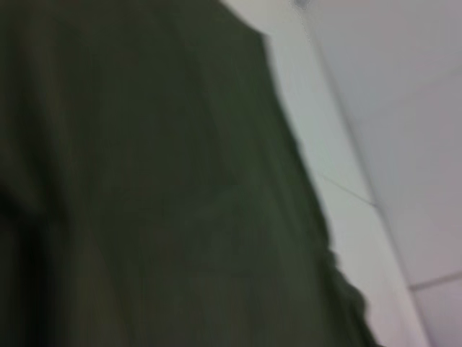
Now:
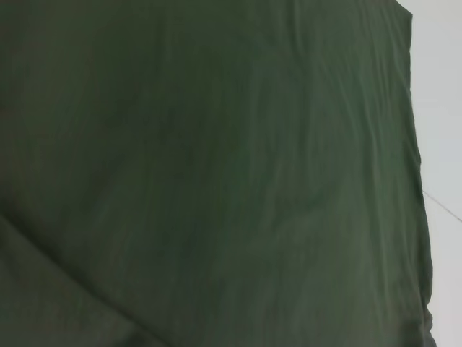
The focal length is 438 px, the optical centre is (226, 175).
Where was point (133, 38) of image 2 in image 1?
[105, 78]
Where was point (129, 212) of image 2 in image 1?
[130, 191]
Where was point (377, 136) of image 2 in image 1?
[276, 131]
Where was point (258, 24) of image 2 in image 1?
[179, 60]
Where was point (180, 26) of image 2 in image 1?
[130, 66]
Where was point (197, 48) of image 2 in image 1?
[144, 80]
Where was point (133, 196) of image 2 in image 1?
[129, 181]
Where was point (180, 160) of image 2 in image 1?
[151, 156]
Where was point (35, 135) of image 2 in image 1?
[66, 145]
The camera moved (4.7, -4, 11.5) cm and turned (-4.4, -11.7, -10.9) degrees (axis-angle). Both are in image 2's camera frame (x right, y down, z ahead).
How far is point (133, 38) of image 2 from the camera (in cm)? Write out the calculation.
In image 1: (105, 78)
Lens distortion: small
With the camera's turn undone = (105, 78) rotated by (4.4, 11.7, 10.9) degrees = (219, 33)
Shift in x = 219 − 133 = 86 px
Pixels from centre = 219 − 226 = -7 px
Depth = (focal length × move right − pixels from centre × move ahead) / shift = (438 × 4.7 − (-7) × 11.5) / 86 = (2058.6 − (-80.5)) / 86 = 2139.1 / 86 = 24.9 cm
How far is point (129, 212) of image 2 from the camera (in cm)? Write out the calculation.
In image 1: (130, 191)
Lens distortion: small
With the camera's turn undone = (130, 191) rotated by (4.4, 11.7, 10.9) degrees = (222, 148)
Shift in x = 222 − 129 = 93 px
Pixels from centre = 222 − 226 = -4 px
Depth = (focal length × move right − pixels from centre × move ahead) / shift = (438 × 4.7 − (-4) × 11.5) / 93 = (2058.6 − (-46)) / 93 = 2104.6 / 93 = 22.6 cm
